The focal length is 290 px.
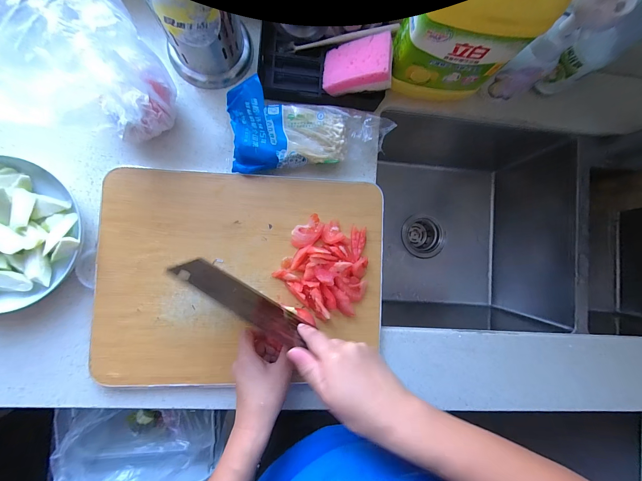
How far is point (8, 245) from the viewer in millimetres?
353

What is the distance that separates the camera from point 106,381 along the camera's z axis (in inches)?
15.08

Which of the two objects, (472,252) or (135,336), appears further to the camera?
(472,252)

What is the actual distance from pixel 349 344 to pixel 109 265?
13.27 inches

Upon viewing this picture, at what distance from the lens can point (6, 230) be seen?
35.9cm

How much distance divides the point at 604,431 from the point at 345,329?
616 millimetres

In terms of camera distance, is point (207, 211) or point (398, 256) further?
point (398, 256)

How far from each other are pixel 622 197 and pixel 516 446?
549 mm

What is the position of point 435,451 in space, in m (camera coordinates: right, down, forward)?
(0.093, 0.173, 0.235)

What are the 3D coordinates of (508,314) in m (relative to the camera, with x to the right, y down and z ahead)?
(0.424, 0.167, 0.649)

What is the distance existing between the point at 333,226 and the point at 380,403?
0.24 metres

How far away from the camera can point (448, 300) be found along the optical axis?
68.5 centimetres

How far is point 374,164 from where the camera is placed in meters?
0.45

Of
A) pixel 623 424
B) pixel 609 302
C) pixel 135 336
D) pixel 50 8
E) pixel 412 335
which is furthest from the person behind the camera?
pixel 609 302

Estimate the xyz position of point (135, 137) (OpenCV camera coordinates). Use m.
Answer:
(-0.237, -0.132, 0.366)

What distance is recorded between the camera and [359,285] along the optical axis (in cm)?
41.5

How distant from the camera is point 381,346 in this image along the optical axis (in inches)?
16.93

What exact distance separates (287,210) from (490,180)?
1.806 ft

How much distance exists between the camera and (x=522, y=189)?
64.5 centimetres

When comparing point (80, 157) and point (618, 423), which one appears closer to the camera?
point (80, 157)

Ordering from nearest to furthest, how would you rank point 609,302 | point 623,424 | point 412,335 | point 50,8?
point 50,8, point 412,335, point 623,424, point 609,302

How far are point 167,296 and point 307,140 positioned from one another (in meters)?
0.29

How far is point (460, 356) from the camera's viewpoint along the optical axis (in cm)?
45.7
